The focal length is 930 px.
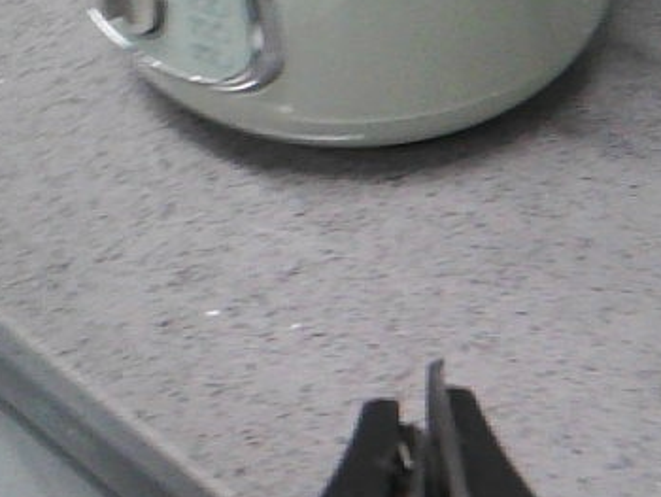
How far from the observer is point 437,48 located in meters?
0.355

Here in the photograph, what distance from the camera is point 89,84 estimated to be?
457mm

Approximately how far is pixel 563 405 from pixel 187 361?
0.138m

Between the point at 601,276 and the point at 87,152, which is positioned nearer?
the point at 601,276

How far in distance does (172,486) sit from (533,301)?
0.490 ft

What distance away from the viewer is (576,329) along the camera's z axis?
0.349 metres

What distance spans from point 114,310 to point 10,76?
160 mm

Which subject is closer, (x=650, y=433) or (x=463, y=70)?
(x=650, y=433)

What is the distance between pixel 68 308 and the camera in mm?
371

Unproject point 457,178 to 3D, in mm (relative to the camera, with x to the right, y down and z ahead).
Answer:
(56, -31, 404)

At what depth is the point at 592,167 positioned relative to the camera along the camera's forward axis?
0.404 metres

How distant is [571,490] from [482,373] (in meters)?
0.053

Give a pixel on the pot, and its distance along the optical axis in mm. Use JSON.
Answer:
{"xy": [374, 29], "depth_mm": 344}

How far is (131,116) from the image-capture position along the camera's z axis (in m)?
0.441

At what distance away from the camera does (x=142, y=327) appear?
1.189 feet

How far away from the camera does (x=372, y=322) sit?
1.172 feet

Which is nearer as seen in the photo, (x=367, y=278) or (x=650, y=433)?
(x=650, y=433)

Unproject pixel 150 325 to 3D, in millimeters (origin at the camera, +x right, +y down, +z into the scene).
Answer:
(-68, 29, 363)
